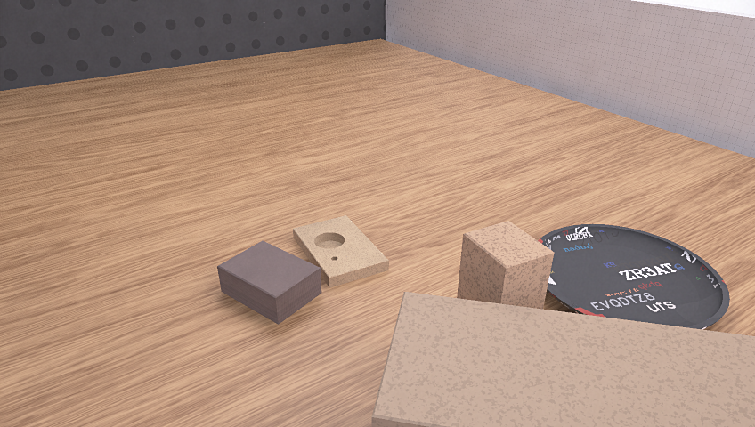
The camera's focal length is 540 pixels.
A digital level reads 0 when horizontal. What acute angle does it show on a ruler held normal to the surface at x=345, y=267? 89 degrees
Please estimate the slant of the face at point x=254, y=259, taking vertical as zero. 90 degrees
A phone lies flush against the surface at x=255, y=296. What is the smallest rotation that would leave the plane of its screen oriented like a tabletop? 90 degrees
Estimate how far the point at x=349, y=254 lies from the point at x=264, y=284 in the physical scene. 3.1 in
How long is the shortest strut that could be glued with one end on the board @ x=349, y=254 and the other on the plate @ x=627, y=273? 4.2 in
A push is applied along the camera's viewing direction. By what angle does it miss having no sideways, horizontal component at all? 61 degrees
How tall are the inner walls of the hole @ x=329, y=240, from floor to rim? 0.3 in
